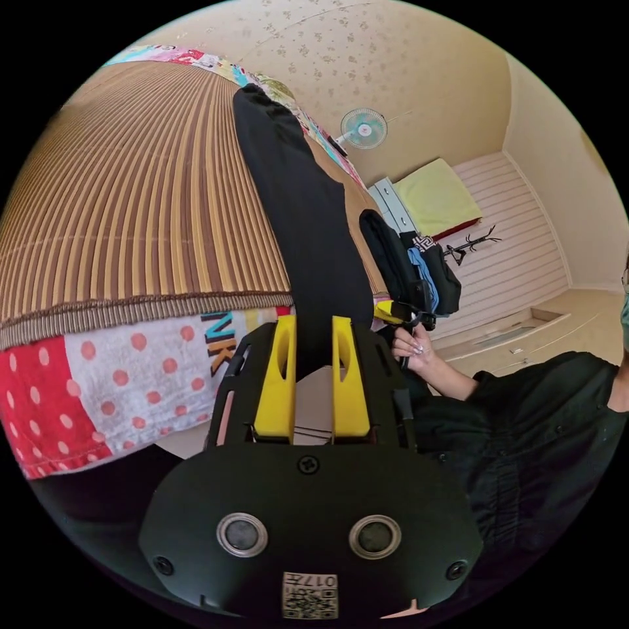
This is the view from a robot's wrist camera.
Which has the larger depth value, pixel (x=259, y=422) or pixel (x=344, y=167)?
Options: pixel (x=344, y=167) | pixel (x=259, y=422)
pixel (x=344, y=167)
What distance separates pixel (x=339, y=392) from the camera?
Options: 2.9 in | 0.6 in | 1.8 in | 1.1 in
2.9 in
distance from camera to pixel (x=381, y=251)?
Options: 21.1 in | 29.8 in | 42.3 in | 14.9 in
21.1 in
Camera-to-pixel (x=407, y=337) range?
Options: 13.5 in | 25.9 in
13.5 in
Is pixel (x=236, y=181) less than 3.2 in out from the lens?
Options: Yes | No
No
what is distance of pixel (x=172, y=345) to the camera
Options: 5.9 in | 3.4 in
3.4 in
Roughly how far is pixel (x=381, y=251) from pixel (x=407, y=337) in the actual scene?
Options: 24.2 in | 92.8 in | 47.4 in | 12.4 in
12.4 in
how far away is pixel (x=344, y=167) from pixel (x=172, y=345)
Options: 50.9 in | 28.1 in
50.9 in
